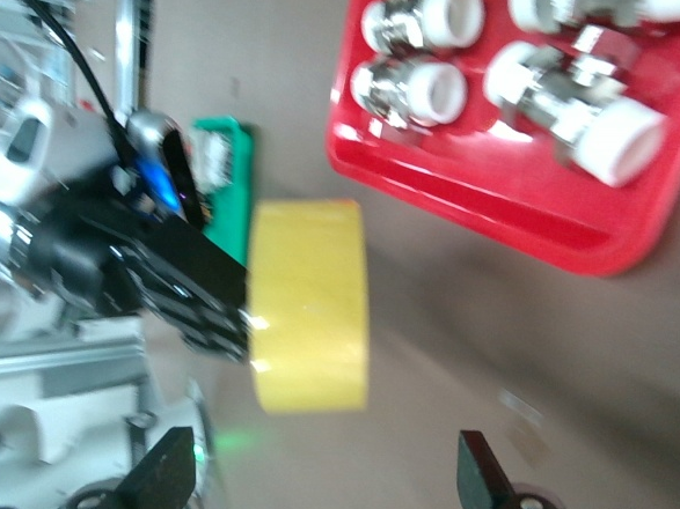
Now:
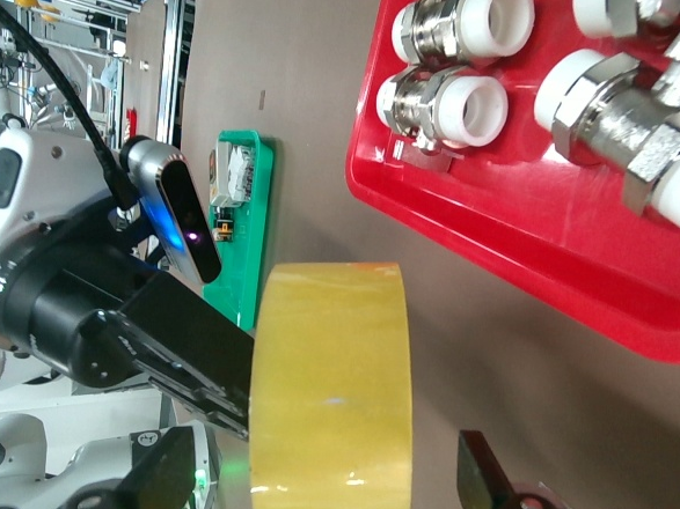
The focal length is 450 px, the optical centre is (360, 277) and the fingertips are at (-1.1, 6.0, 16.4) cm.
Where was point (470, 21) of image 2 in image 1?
[432, 17]
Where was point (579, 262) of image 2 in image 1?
[528, 211]
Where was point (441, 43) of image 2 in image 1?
[407, 36]
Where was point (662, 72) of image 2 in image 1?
[575, 60]
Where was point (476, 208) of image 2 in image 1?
[443, 174]
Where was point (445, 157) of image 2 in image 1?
[415, 133]
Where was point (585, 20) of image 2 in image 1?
[522, 19]
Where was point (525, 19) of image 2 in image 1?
[476, 16]
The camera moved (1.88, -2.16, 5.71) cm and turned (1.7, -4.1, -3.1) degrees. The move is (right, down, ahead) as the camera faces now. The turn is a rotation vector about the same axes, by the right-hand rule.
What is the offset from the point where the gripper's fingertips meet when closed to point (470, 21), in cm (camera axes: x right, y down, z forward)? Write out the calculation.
Same point in image 1: (432, 17)
Lens distortion: small
Without the rotation = (432, 17) rotated by (-1.7, 4.1, 3.1) degrees = (478, 36)
Disparity in y = 36 - 21 = 15 px
Pixels from centre = 36 - 277 = -241 px
Depth = (focal length * move down - pixels from centre * move ahead) / disparity = (450 * (-2.16) - (-241) * 5.71) / 15 = (-972 - (-1376.11)) / 15 = 404.11 / 15 = 26.9 cm
Right of the camera: about 6.6 cm
Down from the camera: about -15.5 cm
From the fingertips = (right, down, depth) - fingertips = (6.6, -15.5, 26.9) - (-1.1, 6.0, 16.4) = (7.7, -21.5, 10.5) cm
If I closed now, would that point be between the fingertips? no
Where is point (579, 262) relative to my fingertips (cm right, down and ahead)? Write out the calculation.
Same point in image 1: (528, 211)
Lens distortion: small
Without the rotation = (528, 211) rotated by (-1.7, 4.1, 3.1) degrees = (568, 233)
Disparity in y = 233 - 262 = -29 px
Pixels from centre = 233 - 277 = -44 px
Depth = (focal length * move down - pixels from centre * move ahead) / disparity = (450 * (-2.16) - (-44) * 5.71) / (-29) = (-972 - (-251.24)) / (-29) = -720.76 / (-29) = 24.9 cm
Right of the camera = (x - centre x) * depth / focal length = (579 - 360) * 24.9 / 450 = 12.1 cm
Down from the camera = (y - centre y) * depth / focal length = (262 - 277) * 24.9 / 450 = -0.8 cm
From the fingertips = (right, down, depth) - fingertips = (12.1, -0.8, 24.9) - (-1.1, 6.0, 16.4) = (13.2, -6.8, 8.5) cm
If I closed now, would that point be between the fingertips? no
